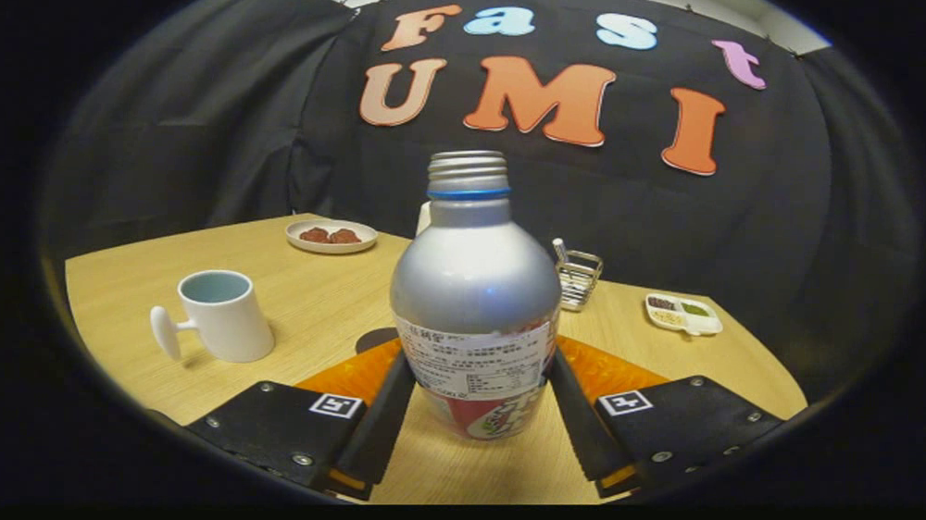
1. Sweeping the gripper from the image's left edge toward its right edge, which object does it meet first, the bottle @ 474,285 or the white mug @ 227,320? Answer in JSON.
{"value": "the white mug"}
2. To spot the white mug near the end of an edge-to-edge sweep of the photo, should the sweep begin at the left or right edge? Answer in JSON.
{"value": "right"}
